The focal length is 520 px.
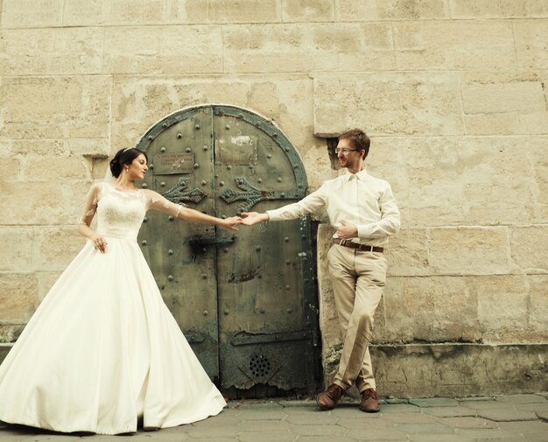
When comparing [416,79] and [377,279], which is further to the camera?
[416,79]

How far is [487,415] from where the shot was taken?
3256 millimetres

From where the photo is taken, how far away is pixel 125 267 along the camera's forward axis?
3373mm

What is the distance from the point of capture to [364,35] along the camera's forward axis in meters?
4.30

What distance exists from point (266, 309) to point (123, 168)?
1503 mm

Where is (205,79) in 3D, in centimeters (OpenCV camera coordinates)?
(-56, -116, 425)

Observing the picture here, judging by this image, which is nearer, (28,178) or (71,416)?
(71,416)

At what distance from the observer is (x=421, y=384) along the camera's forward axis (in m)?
3.78

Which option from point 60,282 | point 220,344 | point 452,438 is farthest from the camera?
point 220,344

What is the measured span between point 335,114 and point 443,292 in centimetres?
164

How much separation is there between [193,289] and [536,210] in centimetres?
277

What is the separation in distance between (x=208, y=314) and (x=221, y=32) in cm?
230

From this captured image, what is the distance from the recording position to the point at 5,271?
13.2 ft

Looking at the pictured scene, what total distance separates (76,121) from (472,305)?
3.44 meters

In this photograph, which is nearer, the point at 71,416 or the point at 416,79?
the point at 71,416

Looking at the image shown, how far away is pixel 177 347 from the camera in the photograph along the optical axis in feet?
10.9

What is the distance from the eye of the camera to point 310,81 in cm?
425

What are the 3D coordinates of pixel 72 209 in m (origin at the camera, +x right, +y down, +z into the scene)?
(-1.59, -0.09, 4.09)

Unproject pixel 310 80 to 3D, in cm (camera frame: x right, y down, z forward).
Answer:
(30, -116, 425)

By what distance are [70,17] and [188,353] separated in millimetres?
2947

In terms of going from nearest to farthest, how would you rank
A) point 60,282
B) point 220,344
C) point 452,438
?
point 452,438 < point 60,282 < point 220,344

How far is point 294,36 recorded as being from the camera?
14.1 feet

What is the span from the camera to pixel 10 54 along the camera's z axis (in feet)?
14.0
